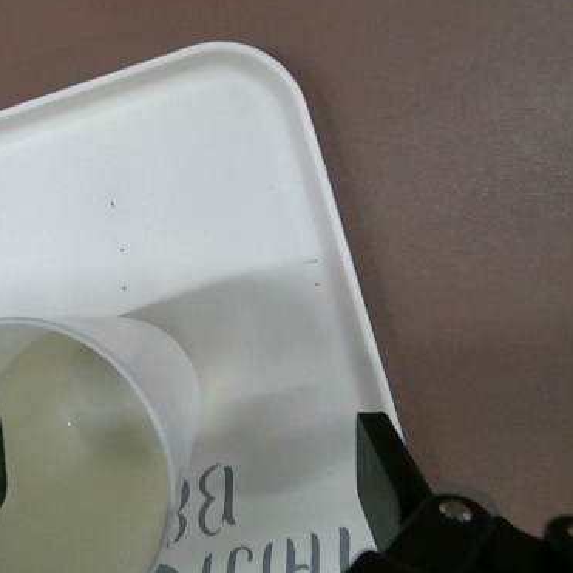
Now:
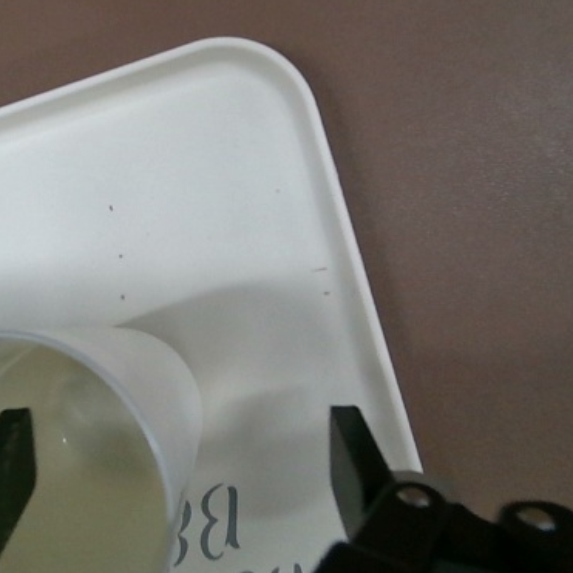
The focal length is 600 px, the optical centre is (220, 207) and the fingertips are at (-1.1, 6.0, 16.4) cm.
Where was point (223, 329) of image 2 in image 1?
[219, 319]
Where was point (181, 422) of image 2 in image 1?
[181, 405]
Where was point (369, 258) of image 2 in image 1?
[358, 251]
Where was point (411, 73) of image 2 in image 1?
[397, 75]
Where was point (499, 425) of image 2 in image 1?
[479, 407]
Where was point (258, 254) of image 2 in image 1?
[252, 247]
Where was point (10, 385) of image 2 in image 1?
[19, 371]
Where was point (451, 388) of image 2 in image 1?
[434, 373]
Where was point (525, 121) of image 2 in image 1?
[505, 120]
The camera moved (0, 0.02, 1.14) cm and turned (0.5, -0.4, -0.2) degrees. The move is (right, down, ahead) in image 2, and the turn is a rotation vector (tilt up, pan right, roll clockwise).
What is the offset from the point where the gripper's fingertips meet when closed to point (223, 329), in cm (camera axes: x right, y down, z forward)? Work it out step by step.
Same point in image 1: (219, 319)
Lens distortion: small
With the camera's turn undone = (219, 319) rotated by (-0.5, 0.4, 0.2) degrees = (223, 324)
Shift in y = 324 - 329 = -5 px, too small to triangulate
Estimated depth ≈ 20.7 cm
Right of the camera = (x - centre x) * depth / focal length = (223 - 220) * 20.7 / 600 = 0.1 cm
Down from the camera = (y - centre y) * depth / focal length = (329 - 207) * 20.7 / 600 = 4.2 cm
From the fingertips = (right, down, depth) - fingertips = (0.1, 4.2, 20.7) - (-1.1, 6.0, 16.4) = (1.2, -1.8, 4.3) cm
Between the fingers? no
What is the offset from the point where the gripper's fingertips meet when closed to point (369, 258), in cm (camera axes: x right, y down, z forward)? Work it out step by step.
Same point in image 1: (358, 251)
Lens distortion: small
With the camera's turn undone = (358, 251) rotated by (-0.5, 0.4, 0.2) degrees = (362, 257)
Shift in x = 362 - 369 = -7 px, too small to triangulate
Estimated depth ≈ 20.3 cm
Right of the camera = (x - centre x) * depth / focal length = (369 - 220) * 20.3 / 600 = 5.0 cm
Down from the camera = (y - centre y) * depth / focal length = (258 - 207) * 20.3 / 600 = 1.7 cm
From the fingertips = (right, down, depth) - fingertips = (5.0, 1.7, 20.3) - (-1.1, 6.0, 16.4) = (6.1, -4.3, 3.9) cm
Between the fingers? no
